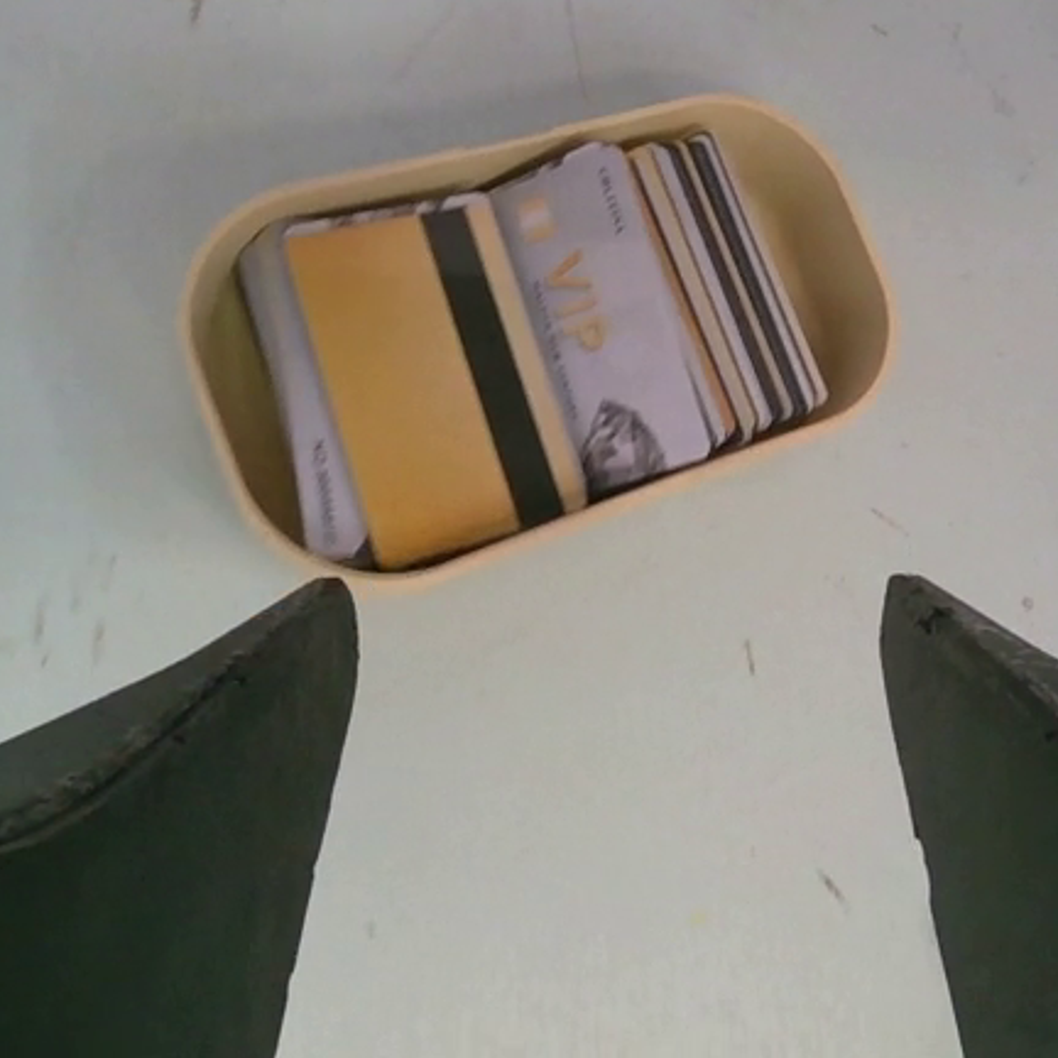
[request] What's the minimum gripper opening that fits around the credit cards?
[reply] 0.091 metres
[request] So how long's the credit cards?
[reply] 0.140 metres
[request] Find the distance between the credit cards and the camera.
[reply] 0.269 metres
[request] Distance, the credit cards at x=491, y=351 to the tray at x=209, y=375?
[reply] 0.068 metres
